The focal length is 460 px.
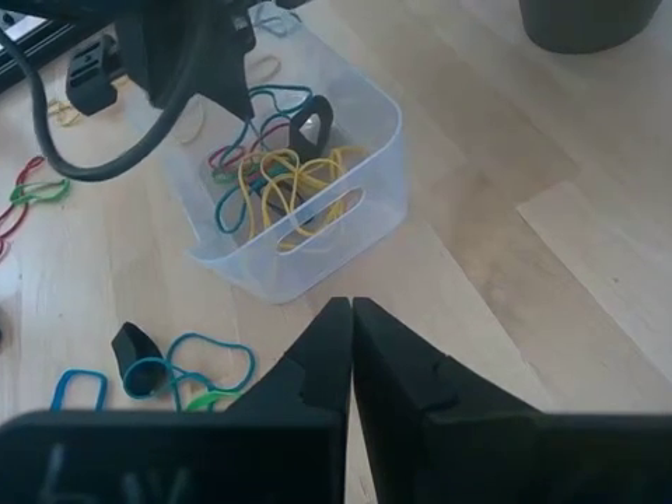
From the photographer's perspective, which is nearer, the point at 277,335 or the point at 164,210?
the point at 277,335

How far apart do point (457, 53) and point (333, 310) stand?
13.14 inches

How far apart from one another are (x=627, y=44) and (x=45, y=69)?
2.150 feet

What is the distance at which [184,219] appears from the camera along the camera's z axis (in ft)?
1.20

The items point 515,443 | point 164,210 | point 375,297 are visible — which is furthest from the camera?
point 164,210

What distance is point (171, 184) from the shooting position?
1.285 ft

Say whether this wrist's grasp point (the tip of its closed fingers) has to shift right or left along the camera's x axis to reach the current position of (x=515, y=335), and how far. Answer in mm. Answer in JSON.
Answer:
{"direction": "right", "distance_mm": 94}

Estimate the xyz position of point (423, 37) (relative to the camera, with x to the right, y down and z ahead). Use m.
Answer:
(0.073, -0.182, 0.388)

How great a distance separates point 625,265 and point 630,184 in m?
0.05

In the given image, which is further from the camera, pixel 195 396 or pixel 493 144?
pixel 493 144

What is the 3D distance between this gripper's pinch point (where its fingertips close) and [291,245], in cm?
17.4

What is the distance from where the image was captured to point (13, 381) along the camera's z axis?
1.091ft

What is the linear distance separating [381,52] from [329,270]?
0.21 m

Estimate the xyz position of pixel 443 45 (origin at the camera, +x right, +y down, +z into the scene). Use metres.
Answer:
(0.087, -0.169, 0.376)

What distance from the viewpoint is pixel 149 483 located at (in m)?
0.03

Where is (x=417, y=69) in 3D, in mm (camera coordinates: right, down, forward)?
(65, -148, 371)

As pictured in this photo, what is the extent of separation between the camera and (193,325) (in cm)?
31.1

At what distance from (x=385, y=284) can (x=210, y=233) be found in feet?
0.48

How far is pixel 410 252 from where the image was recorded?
0.957 feet

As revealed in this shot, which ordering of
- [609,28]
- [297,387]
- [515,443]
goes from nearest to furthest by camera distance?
[515,443] → [297,387] → [609,28]

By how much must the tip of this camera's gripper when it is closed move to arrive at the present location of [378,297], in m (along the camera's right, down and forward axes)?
(0.024, 0.010, 0.173)

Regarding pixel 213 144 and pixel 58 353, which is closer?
pixel 58 353

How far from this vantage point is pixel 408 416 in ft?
0.22

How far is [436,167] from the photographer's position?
1.044 ft

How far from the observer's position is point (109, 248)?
14.73 inches

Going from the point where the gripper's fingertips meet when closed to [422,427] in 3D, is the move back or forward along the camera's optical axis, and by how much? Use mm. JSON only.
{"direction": "back", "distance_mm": 48}

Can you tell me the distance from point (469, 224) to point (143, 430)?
0.906 feet
